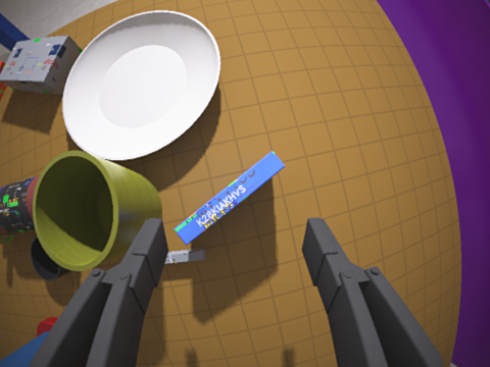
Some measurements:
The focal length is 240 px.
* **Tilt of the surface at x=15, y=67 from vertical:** 90 degrees
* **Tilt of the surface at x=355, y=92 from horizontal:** 0 degrees
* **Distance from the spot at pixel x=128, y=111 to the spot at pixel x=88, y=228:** 13.8 centimeters
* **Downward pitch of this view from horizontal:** 85 degrees
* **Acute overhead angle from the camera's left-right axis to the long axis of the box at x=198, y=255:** 9 degrees
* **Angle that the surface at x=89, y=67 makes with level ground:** 31 degrees
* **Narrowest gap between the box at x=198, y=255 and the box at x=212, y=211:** 1.4 centimeters
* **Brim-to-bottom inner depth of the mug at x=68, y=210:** 9.7 centimeters
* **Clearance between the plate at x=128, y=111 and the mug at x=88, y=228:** 0.8 centimeters
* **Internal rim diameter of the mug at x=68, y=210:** 7.9 centimeters
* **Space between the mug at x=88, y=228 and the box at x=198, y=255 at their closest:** 1.5 centimeters
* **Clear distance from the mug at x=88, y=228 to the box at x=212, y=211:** 3.0 centimeters
